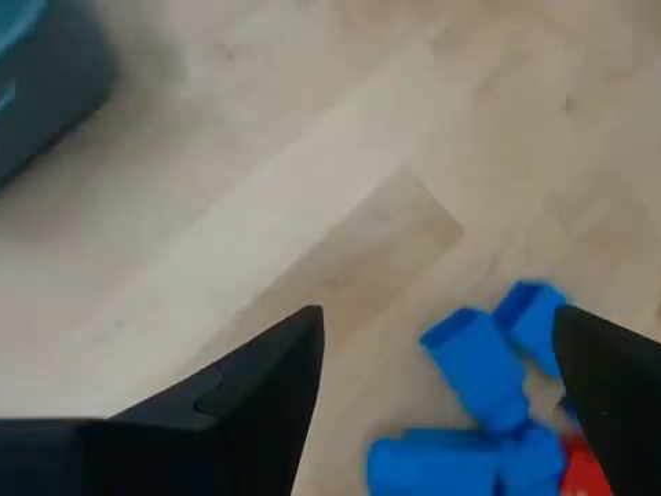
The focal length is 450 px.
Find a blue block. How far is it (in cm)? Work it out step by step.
Position in the image: (482, 371)
Edge pixels: (448, 318), (520, 425)
Size in pixels = √((520 - 448)² + (425 - 318)²) = 129 px
Real size ≈ 6.2 cm
Distance = focal length · real size / size in pixels = 450 · 6.2 / 129 = 21.6 cm
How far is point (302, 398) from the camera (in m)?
0.090
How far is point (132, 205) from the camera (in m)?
0.211
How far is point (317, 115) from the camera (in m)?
0.226
